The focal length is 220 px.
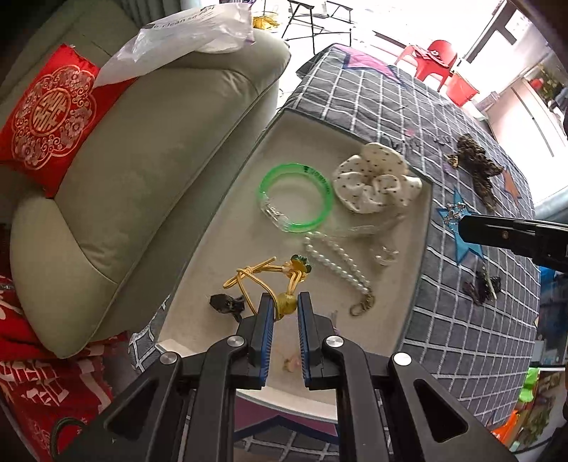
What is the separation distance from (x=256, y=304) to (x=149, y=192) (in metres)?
0.307

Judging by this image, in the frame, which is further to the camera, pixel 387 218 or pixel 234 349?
pixel 387 218

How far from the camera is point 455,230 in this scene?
10.13 inches

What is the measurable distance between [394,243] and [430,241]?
2.63 inches

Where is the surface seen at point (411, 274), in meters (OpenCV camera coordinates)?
(0.137, 0.035, 0.212)

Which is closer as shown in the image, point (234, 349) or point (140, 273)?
point (234, 349)

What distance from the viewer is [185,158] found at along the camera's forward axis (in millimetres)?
383

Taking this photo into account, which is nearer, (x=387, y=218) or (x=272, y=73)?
(x=387, y=218)

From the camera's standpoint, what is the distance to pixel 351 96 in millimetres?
296

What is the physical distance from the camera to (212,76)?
386 millimetres

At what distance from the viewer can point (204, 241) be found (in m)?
0.191

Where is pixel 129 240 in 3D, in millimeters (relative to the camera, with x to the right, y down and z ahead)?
(-290, -4, 330)

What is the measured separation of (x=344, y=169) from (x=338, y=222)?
6.1 centimetres

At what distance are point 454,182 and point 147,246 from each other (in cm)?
58.8

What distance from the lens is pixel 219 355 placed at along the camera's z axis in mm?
71

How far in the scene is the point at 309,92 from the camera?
0.282m

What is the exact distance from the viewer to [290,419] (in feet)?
0.577

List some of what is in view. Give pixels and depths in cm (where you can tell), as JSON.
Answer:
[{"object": "green bangle", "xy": [296, 197]}, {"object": "scrunchie", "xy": [373, 178], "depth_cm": 22.5}, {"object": "pearl strand", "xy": [337, 263]}, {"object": "yellow cord ornament", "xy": [270, 281]}, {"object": "sofa", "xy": [142, 178], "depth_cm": 33.2}, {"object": "tray", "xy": [355, 142], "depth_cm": 23.7}]
